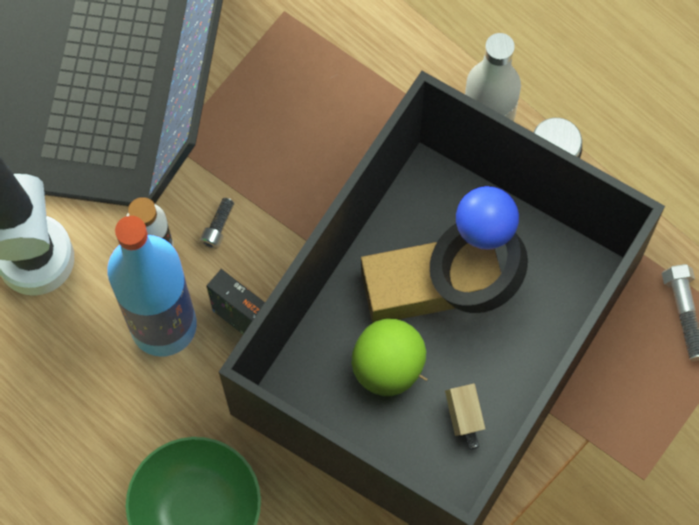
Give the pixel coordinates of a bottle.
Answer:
[151,290]

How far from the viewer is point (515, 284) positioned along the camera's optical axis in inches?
74.00

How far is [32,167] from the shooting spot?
2.04 meters

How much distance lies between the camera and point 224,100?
2.07m

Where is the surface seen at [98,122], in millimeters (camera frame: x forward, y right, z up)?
(2054, -295, 163)

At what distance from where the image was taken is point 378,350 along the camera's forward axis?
6.167ft

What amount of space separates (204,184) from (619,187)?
0.49 m

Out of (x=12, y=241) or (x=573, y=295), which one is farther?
(x=573, y=295)

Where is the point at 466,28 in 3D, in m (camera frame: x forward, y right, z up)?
(2.911, 0.194, 0.389)

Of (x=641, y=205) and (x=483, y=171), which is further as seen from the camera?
(x=483, y=171)

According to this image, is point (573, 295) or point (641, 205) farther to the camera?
point (573, 295)

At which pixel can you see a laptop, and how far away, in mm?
[103, 93], 2068 mm

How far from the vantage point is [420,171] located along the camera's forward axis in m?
2.04

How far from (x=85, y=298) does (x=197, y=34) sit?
326mm

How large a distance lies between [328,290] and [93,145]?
32.7 cm

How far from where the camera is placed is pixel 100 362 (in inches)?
77.50

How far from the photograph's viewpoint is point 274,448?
1934 millimetres

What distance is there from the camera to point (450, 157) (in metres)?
2.04

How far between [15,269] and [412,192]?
1.517ft
